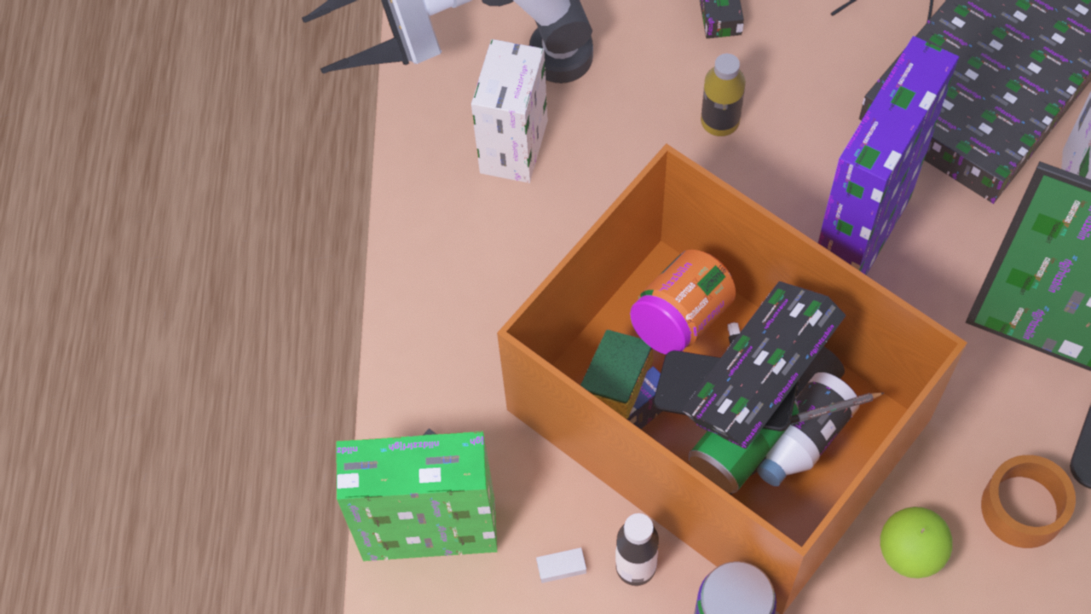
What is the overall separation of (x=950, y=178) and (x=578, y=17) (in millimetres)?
511

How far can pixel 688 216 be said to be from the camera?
198.8 cm

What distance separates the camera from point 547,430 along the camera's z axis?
1952 mm

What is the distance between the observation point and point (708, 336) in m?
2.034

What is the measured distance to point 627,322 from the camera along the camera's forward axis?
6.708ft

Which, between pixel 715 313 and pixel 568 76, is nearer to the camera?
pixel 715 313

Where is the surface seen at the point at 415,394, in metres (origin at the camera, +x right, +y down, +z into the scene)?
(-0.156, 0.105, 2.015)

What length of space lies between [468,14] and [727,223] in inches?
21.02

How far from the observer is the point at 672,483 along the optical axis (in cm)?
179.4

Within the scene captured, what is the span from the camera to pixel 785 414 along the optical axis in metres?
1.803

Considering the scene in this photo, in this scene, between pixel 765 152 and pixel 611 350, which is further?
pixel 765 152

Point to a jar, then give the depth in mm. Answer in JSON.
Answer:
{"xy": [683, 301], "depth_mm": 1865}

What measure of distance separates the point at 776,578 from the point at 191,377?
54.14 inches

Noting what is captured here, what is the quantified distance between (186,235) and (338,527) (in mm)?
620

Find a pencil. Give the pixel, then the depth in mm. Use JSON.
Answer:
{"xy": [834, 408], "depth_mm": 1851}

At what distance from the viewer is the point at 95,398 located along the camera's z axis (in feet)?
9.361

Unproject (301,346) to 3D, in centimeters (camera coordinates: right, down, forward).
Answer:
(-41.9, 6.8, 288.4)

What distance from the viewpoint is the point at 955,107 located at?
2.101m

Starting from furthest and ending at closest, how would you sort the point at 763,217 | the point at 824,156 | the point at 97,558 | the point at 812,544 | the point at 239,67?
the point at 239,67 → the point at 97,558 → the point at 824,156 → the point at 763,217 → the point at 812,544
